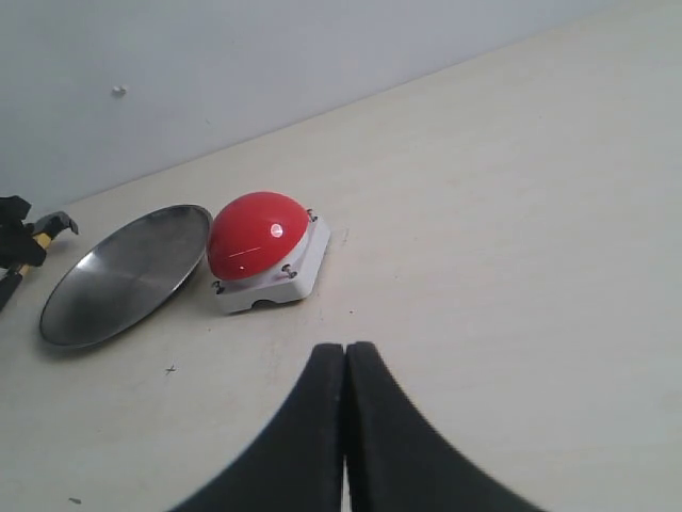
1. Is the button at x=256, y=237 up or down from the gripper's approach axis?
down
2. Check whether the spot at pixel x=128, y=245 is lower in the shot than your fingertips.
no
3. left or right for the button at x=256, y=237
left
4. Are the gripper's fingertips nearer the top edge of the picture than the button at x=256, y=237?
no
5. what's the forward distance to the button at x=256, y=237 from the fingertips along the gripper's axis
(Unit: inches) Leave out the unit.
11.1
